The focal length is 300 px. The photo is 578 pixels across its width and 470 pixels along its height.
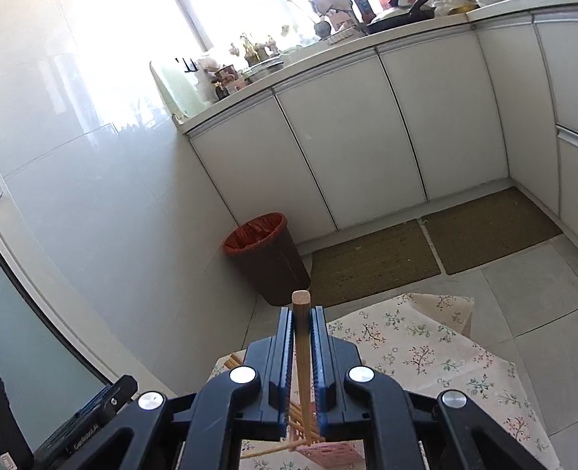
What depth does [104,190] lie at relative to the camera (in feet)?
2.255

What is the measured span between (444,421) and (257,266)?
3.325 ft

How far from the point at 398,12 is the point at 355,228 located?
0.954 m

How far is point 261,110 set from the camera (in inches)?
40.61

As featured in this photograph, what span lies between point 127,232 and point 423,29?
1.143 meters

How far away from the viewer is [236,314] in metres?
1.097

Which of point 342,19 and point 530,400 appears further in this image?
point 342,19

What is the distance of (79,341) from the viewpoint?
1.320ft

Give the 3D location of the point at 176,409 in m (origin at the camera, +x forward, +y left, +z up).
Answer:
(0.071, 0.033, -0.050)

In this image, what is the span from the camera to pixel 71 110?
0.604m

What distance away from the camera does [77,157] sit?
24.16 inches

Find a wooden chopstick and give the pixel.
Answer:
(301, 355)

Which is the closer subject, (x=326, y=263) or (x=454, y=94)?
(x=454, y=94)

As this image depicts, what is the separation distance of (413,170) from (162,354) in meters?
1.069

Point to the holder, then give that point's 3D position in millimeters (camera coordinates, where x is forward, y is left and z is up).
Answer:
(332, 452), at (307, -53, -280)

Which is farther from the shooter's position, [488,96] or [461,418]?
[488,96]

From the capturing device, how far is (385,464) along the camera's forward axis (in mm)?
46

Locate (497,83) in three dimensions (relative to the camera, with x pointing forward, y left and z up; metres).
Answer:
(0.779, -0.745, 0.561)

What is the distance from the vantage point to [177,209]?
963 millimetres
